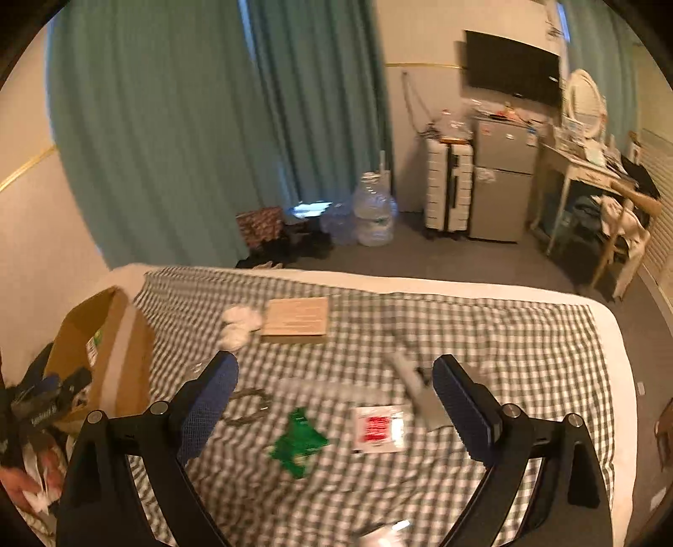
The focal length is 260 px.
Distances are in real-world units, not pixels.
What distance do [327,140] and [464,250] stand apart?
126.6cm

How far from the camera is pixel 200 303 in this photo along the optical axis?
0.494 meters

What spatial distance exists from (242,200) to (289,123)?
727mm

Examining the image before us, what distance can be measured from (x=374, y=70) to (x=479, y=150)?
89.7 centimetres

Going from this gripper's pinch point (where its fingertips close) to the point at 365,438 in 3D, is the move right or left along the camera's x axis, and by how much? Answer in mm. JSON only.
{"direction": "right", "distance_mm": 34}

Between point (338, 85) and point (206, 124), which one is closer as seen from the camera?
point (206, 124)

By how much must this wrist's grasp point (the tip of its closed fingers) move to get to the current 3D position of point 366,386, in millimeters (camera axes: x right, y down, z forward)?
(40, 105, 202)

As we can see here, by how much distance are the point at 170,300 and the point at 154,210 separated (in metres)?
0.670

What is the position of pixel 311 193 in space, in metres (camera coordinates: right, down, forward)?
(-0.213, -0.753, 2.108)

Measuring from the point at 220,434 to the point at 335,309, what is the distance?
275mm

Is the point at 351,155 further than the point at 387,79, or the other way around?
the point at 351,155

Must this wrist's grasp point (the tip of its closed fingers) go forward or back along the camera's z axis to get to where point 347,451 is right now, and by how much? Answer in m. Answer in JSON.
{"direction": "forward", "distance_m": 0.138}

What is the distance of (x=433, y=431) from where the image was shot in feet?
0.876

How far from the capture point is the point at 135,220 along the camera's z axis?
830 mm

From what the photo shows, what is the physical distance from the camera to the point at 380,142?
1.673 meters

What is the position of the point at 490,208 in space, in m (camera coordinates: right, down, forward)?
(0.941, -0.446, 1.339)

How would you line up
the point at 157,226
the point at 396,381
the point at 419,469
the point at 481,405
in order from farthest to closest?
the point at 157,226, the point at 396,381, the point at 419,469, the point at 481,405

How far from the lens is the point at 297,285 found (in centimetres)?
47.8

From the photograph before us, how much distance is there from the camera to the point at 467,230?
1.517 m

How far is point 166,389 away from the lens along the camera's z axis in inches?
14.13

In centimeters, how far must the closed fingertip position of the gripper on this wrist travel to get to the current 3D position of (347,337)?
27.5

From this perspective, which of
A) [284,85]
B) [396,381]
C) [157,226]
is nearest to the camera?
[396,381]

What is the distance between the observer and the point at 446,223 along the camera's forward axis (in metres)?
1.504

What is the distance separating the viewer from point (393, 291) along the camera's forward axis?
0.435m

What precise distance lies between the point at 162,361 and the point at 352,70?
1.931 meters

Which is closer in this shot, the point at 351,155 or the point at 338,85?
the point at 338,85

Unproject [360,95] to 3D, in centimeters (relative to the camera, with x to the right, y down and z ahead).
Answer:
(17.0, -131.4, 148.2)
